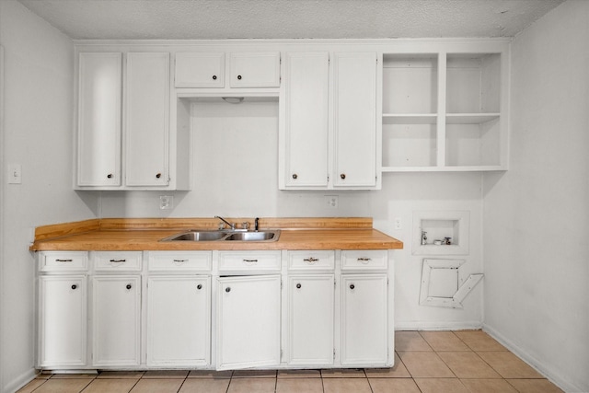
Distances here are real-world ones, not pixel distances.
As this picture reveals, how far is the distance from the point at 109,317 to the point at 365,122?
2351 mm

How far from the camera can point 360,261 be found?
2.20 m

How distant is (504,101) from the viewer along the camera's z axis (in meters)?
2.61

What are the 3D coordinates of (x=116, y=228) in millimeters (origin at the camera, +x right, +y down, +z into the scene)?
(-1595, 289, 2844)

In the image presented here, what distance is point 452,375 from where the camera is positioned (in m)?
2.22

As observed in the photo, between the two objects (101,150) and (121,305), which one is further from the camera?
(101,150)

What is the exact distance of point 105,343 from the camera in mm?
2168

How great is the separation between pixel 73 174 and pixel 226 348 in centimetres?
185

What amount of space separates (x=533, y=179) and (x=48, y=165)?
3.57 m

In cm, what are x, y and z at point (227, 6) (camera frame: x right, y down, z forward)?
(-45, -128, 214)

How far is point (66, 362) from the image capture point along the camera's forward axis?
2.17 metres

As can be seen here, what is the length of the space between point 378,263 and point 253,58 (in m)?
1.85

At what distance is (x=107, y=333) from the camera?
7.11 ft

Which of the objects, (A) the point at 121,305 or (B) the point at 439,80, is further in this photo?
(B) the point at 439,80

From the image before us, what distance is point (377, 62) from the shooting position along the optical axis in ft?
8.39

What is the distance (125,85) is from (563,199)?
3.28 meters

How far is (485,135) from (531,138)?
1.57 feet

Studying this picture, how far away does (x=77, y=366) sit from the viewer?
217 centimetres

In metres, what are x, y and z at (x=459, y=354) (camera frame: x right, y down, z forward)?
(1.29, 1.23, 2.48)

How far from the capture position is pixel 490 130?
9.07ft

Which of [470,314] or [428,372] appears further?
[470,314]
